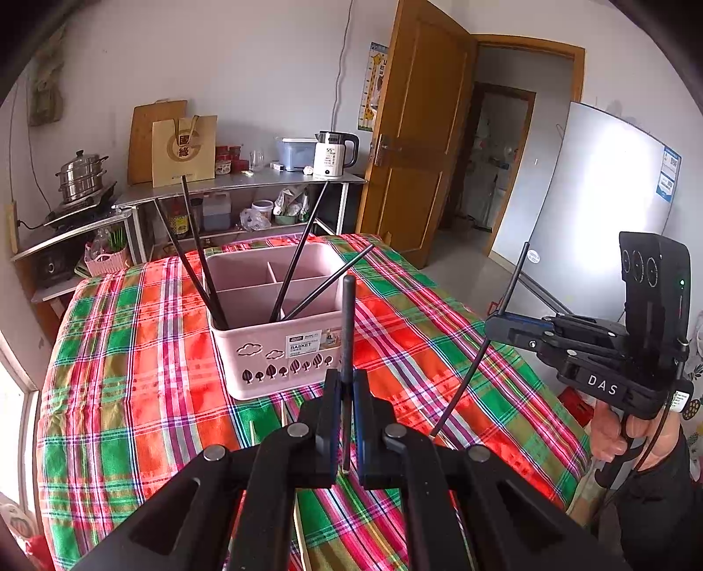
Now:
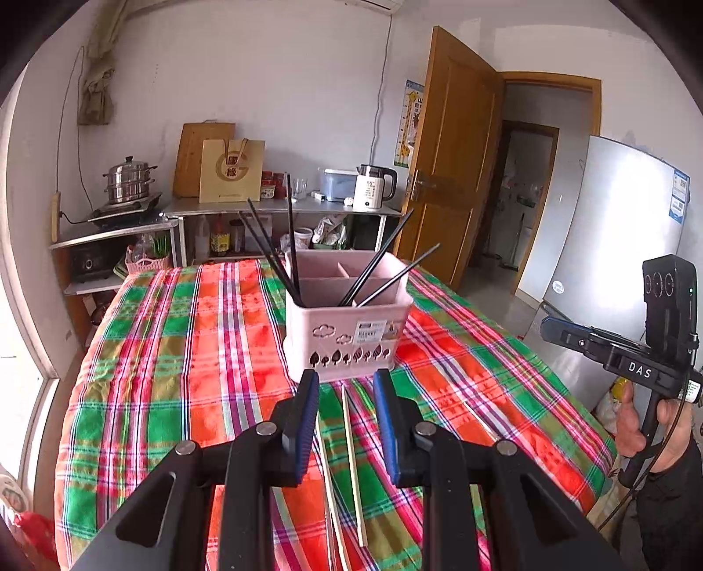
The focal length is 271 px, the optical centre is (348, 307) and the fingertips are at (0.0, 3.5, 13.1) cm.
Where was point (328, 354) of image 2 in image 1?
[261, 369]
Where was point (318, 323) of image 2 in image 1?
[241, 343]
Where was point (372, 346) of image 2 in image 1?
[310, 356]
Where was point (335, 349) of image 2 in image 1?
[267, 365]
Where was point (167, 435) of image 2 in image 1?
[118, 467]
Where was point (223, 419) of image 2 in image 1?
[164, 447]
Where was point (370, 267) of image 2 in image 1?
[290, 274]
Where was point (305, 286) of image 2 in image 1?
[227, 299]
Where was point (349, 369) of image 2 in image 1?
[289, 381]
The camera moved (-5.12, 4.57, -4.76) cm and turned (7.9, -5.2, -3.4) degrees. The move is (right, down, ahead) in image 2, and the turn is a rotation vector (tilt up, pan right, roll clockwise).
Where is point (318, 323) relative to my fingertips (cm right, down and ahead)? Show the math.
Match in image 1: (241, 343)
Lens distortion: too large to triangulate
Depth by eye: about 29.4 cm
Right of the camera = (x - centre x) * depth / focal length = (318 - 348) * 29.4 / 271 = -3.3 cm
Down from the camera = (y - centre y) * depth / focal length = (323 - 307) * 29.4 / 271 = 1.7 cm
Offset = (right, down, depth) - fingertips = (-3.3, 1.7, 29.4) - (0.0, 3.5, 13.1) = (-3.3, -1.8, 16.3) cm
Would closing now pinch that exact spot? no
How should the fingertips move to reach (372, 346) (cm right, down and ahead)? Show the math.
Match in image 1: (310, 356)
Lens distortion: small
Corrected for the turn = (310, 356) rotated by (-7.9, 5.2, 3.4) degrees = (330, 393)
Parallax in y = 393 - 346 = 47 px
Pixels from centre = 393 - 307 = 86 px
Depth = (focal length * move down - pixels from centre * move ahead) / parallax = (271 * 4.57 - 86 * (-4.76)) / 47 = (1238.47 - (-409.36)) / 47 = 1647.83 / 47 = 35.1 cm
Right of the camera = (x - centre x) * depth / focal length = (372 - 348) * 35.1 / 271 = 3.1 cm
Down from the camera = (y - centre y) * depth / focal length = (346 - 307) * 35.1 / 271 = 5.1 cm
Offset = (right, down, depth) - fingertips = (3.1, 5.1, 35.1) - (0.0, 3.5, 13.1) = (3.1, 1.6, 22.0) cm
Would closing now pinch that exact spot? no
